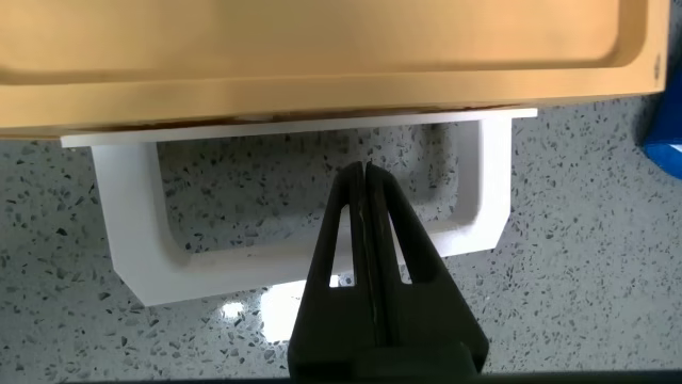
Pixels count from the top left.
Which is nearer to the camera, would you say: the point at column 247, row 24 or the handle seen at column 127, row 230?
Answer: the point at column 247, row 24
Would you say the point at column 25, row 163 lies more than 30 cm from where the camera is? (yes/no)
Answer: no
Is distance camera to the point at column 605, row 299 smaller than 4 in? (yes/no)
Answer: no
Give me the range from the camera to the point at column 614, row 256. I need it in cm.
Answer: ~21.6 cm
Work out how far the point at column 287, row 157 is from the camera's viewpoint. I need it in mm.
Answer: ~157 mm
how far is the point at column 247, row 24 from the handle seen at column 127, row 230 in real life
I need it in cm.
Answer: ~7.2 cm
